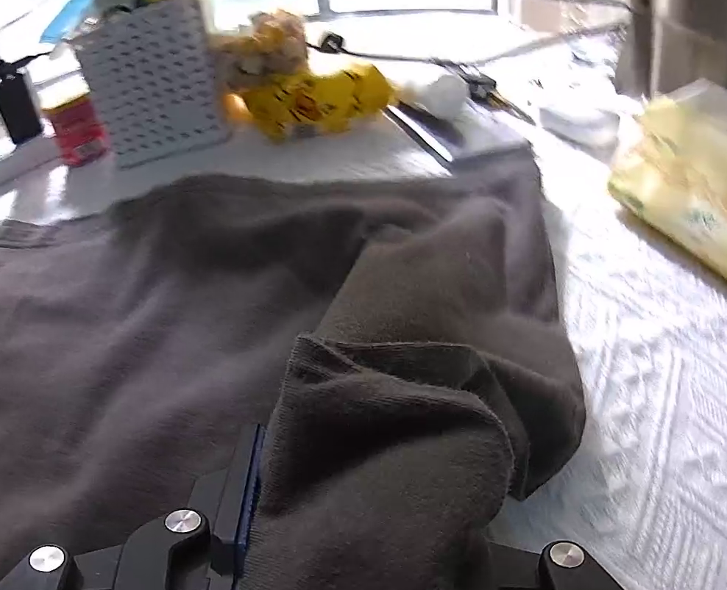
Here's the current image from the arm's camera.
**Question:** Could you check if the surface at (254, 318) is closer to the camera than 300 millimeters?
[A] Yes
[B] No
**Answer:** [A]

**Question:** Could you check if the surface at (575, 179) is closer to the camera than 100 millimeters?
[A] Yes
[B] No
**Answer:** [B]

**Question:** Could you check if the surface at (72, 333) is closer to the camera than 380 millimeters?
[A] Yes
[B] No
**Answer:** [A]

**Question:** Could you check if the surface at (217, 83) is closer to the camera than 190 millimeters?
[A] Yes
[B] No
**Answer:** [B]

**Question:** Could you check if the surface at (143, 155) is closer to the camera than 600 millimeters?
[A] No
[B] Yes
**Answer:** [B]

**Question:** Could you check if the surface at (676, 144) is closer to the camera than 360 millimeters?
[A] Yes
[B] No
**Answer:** [A]

